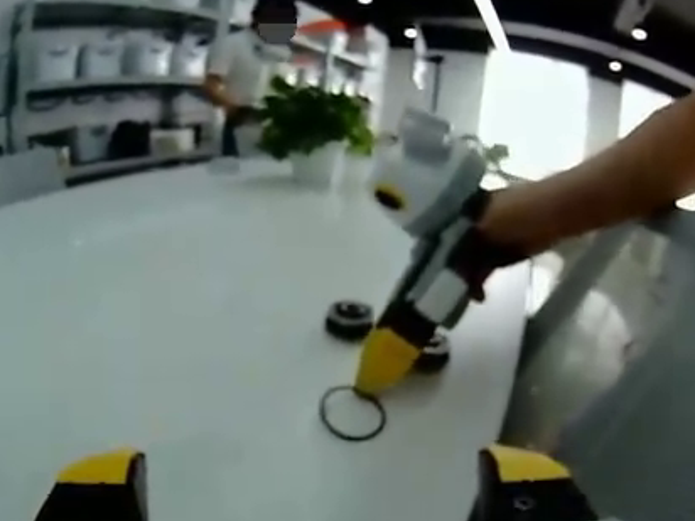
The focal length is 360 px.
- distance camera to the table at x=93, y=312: 0.283 m
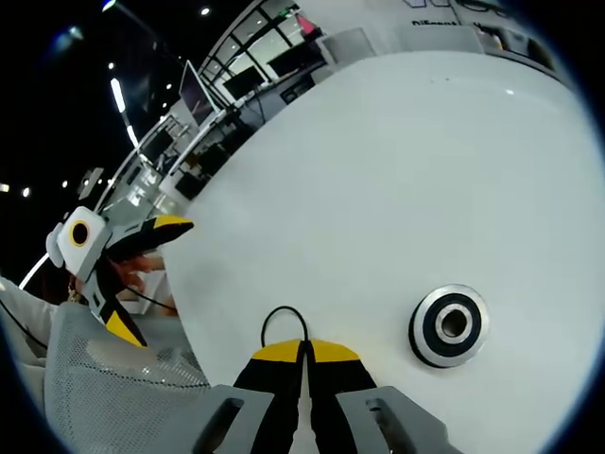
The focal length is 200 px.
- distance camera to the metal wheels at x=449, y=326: 0.070 m
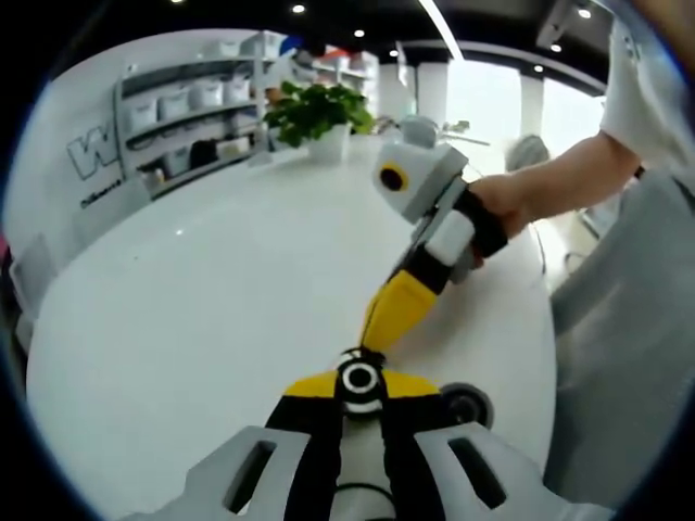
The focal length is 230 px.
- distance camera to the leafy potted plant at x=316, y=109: 0.580 m
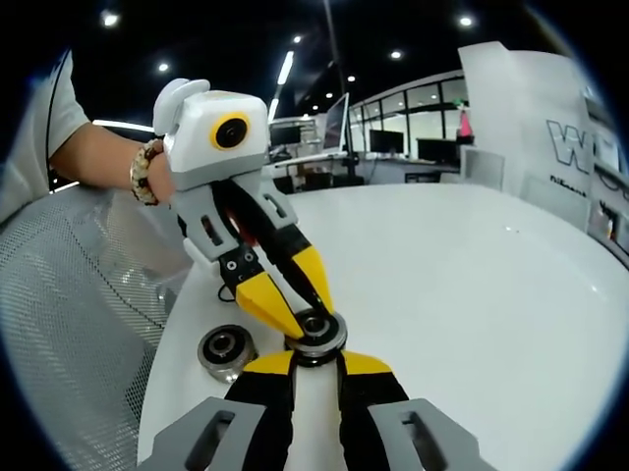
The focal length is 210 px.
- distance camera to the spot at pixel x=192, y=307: 0.180 m
